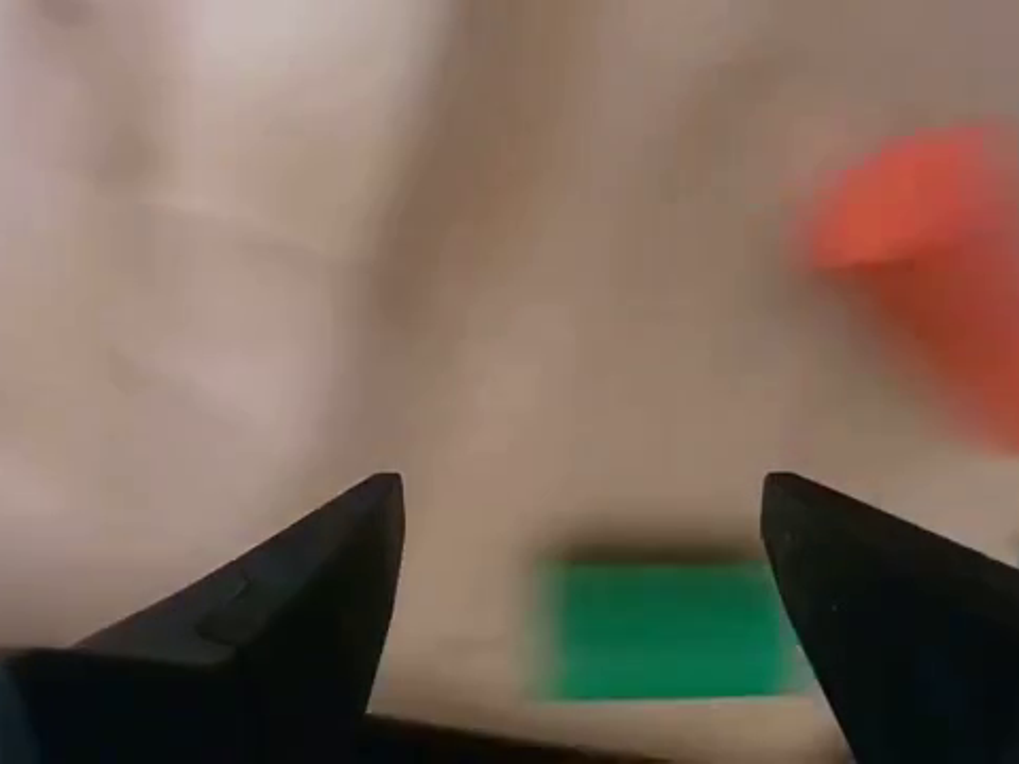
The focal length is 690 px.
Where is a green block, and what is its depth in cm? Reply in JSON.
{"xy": [665, 624], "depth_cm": 15.0}
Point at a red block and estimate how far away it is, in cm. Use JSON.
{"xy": [966, 268], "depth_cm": 12.6}
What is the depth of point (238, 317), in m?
0.125
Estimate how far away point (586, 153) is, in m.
0.113
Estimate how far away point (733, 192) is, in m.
0.117
